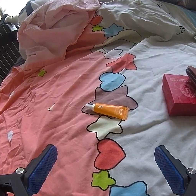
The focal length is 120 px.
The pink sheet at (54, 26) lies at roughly 32.9 centimetres from the camera.
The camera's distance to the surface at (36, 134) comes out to 20.2 centimetres.
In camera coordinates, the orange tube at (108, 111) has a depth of 19.3 centimetres.
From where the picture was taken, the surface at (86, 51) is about 36.9 centimetres away.
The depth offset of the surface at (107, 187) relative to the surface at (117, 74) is -13.4 centimetres.
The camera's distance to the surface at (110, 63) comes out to 29.4 centimetres.
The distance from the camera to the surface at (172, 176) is 5.9 centimetres.
